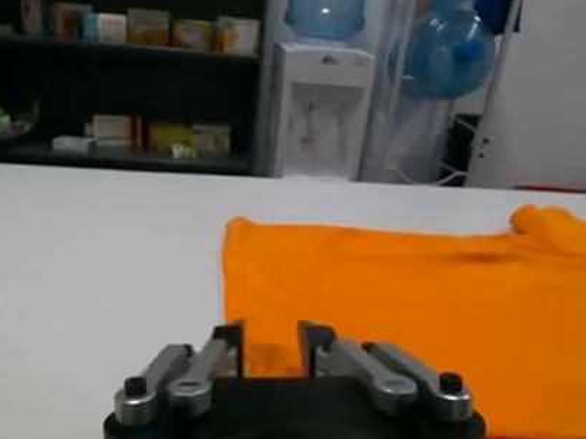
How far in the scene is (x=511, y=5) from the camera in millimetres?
1562

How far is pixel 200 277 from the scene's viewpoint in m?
0.402

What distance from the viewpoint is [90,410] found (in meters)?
0.261

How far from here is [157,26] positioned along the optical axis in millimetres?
1652

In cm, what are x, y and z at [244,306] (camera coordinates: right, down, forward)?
(-3.8, 6.7, 36.6)

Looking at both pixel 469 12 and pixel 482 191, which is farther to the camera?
pixel 469 12

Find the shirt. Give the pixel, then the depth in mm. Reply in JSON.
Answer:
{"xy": [485, 325], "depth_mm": 384}

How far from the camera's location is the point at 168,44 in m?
1.687

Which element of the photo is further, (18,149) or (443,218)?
(18,149)

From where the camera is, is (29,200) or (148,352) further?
(29,200)

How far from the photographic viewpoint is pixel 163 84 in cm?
182.5

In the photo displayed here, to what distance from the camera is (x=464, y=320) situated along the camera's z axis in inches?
15.23

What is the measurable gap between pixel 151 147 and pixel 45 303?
1.549m

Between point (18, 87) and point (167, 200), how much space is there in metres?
1.595

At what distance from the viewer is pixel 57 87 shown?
1773 mm

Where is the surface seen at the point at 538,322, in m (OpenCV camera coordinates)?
(0.195, 0.082, 0.395)

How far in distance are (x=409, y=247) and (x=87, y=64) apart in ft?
5.485

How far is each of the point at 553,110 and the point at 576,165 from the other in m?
0.301
